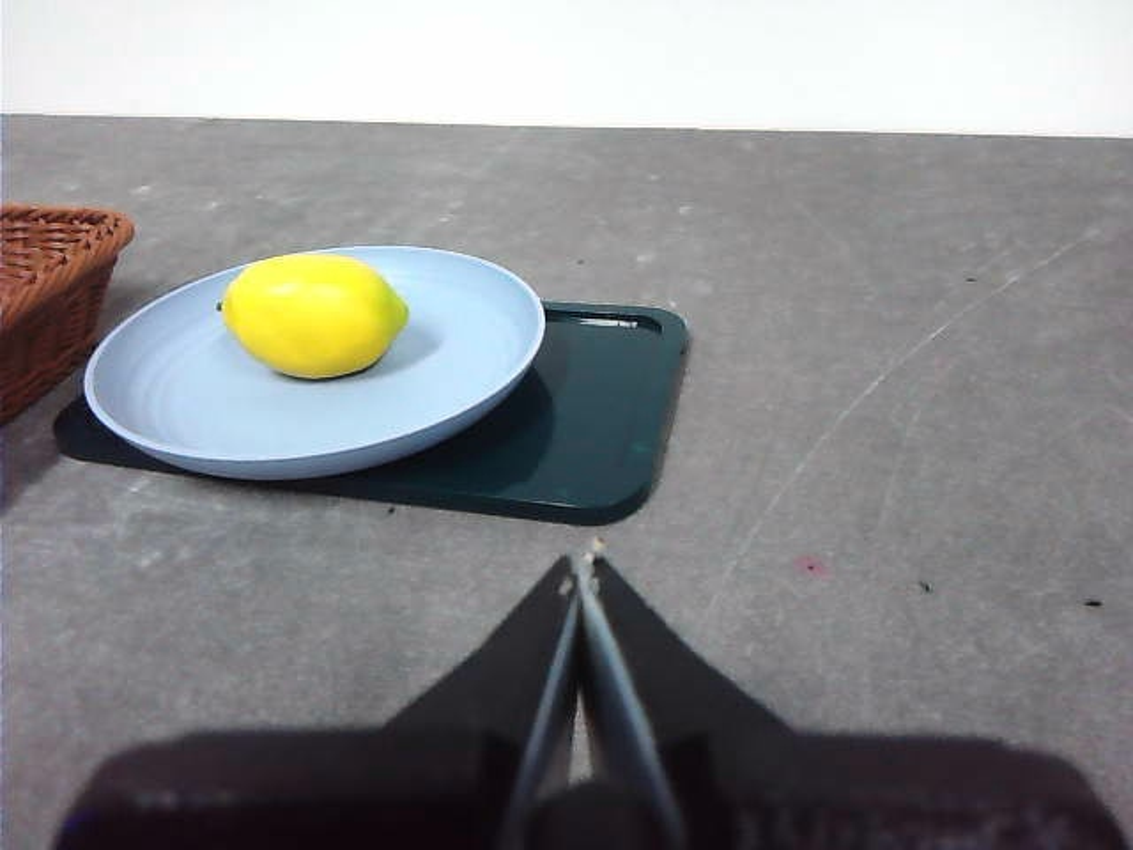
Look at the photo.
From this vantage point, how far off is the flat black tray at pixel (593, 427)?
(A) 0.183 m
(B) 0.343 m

B

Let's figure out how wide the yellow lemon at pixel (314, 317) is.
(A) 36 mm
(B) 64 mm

B

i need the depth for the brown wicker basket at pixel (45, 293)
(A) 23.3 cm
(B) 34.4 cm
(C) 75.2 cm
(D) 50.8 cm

B

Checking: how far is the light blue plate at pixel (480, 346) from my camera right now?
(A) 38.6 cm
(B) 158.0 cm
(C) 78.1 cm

A

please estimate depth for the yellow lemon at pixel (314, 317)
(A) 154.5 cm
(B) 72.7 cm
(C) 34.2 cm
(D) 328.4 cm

C

